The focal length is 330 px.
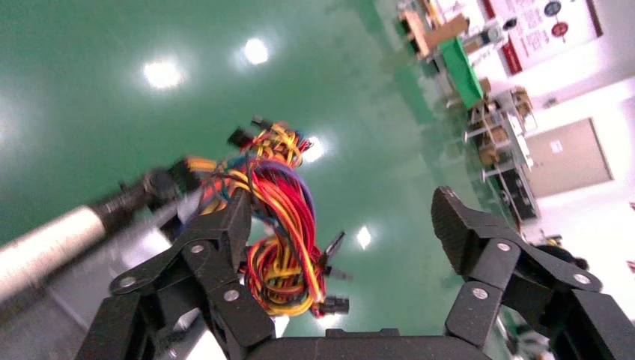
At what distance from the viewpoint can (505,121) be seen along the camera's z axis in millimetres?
4387

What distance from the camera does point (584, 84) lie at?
4606mm

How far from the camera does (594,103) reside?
455.8 centimetres

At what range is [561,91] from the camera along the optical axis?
15.499 feet
